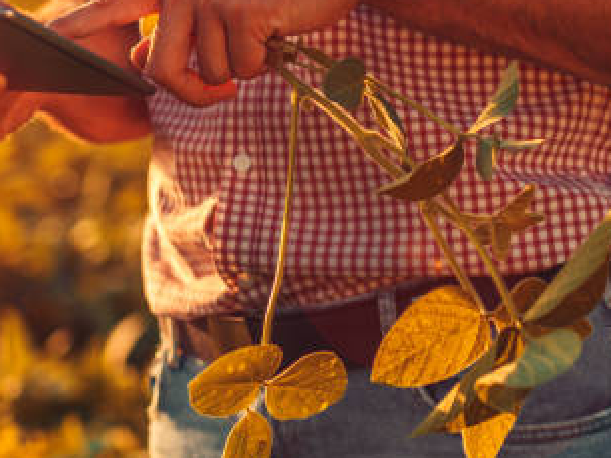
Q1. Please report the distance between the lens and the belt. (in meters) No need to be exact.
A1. Close to 1.3 m.

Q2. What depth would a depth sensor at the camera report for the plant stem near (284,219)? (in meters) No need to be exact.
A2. About 1.1 m from the camera.

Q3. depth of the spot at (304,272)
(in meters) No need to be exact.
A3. Looks like 1.3 m.

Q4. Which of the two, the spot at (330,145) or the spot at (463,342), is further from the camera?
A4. That would be the spot at (330,145).

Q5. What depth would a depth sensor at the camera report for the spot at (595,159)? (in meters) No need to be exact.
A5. Roughly 1.3 m from the viewpoint.

